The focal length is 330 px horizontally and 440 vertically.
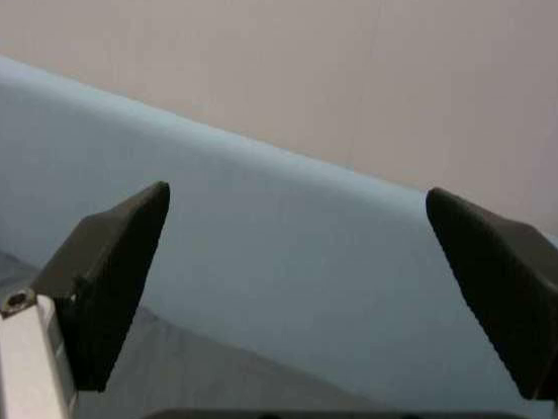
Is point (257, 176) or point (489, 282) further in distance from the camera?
point (257, 176)

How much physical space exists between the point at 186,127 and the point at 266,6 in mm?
191

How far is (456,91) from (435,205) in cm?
43.2

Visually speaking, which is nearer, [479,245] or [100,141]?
[479,245]

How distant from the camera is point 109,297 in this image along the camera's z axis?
0.085m

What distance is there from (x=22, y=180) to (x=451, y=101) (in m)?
0.636

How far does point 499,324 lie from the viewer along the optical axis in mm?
94

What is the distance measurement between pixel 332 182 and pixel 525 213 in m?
0.316

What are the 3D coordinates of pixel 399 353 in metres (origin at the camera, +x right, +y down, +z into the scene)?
(0.167, 0.150, 0.461)

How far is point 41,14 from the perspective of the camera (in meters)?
0.527

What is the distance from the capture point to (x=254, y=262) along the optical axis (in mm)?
448

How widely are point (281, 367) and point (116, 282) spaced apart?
0.439m

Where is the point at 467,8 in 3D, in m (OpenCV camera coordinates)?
(0.271, -0.216, 0.468)

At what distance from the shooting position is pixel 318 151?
0.514 meters

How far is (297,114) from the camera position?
50.9 cm

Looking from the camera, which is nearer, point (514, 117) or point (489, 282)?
point (489, 282)

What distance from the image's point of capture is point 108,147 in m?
0.440

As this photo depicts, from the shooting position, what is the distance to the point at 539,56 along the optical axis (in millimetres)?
469

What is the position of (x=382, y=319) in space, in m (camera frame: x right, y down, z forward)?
(0.140, 0.111, 0.451)

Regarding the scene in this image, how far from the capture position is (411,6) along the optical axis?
1.560ft

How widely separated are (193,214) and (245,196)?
7.6cm
